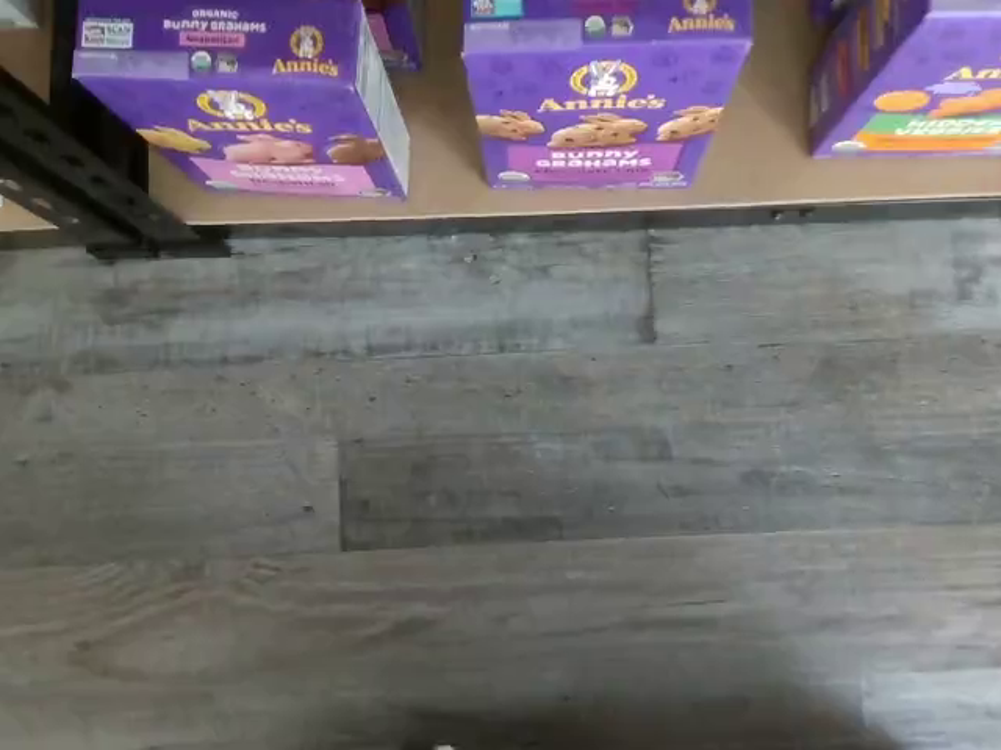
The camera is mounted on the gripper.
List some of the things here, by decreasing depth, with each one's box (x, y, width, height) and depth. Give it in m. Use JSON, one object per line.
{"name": "black metal shelf rack", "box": [0, 0, 228, 261], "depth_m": 0.531}
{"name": "purple snack box", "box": [810, 0, 191, 158], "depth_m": 0.516}
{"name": "purple snack box", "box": [463, 0, 289, 189], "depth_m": 0.498}
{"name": "purple snack box", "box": [74, 0, 336, 197], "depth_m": 0.474}

